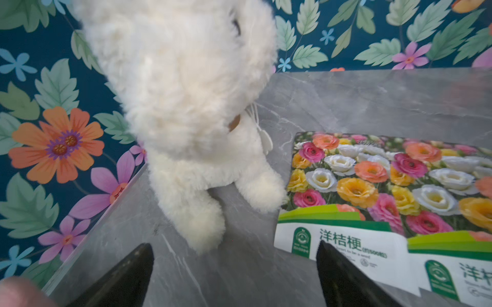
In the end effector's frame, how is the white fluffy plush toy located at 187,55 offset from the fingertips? 23 mm to the left, 90 mm up, 24 mm forward.
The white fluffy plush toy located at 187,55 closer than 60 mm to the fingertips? No.
